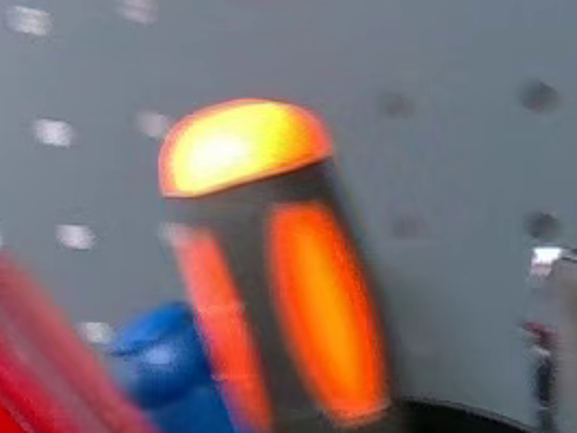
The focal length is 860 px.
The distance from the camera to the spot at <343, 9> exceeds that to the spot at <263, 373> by 4 centimeters.
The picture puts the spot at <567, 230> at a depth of 20 centimeters.
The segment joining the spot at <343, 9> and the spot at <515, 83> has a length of 4 centimeters.
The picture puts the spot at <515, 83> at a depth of 19 centimeters.
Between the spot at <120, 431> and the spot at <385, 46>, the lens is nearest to the spot at <120, 431>.
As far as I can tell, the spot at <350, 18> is 19 centimeters from the camera.
